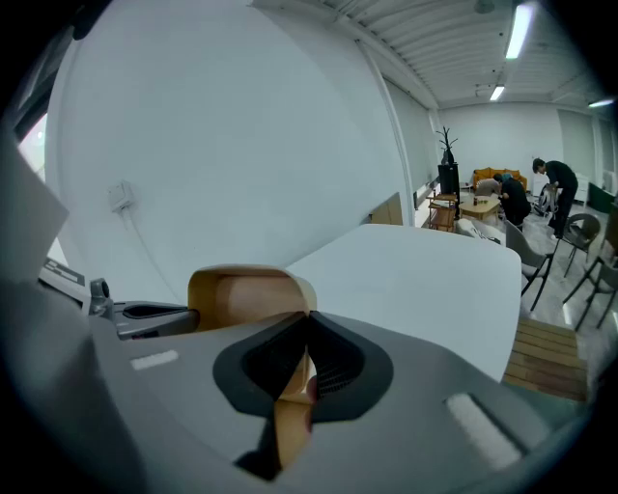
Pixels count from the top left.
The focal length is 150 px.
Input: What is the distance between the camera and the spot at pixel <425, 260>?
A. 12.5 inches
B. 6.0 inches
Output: A. 12.5 inches
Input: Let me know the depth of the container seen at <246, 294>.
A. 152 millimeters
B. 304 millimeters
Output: A. 152 millimeters
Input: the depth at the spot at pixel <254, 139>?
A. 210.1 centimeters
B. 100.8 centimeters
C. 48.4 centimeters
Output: C. 48.4 centimeters
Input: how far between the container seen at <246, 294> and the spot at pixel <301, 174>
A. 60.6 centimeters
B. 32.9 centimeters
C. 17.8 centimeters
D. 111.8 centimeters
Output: A. 60.6 centimeters
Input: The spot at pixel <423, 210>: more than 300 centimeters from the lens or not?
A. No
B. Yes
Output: A. No
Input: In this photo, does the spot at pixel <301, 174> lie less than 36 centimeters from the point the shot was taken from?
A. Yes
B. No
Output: B. No
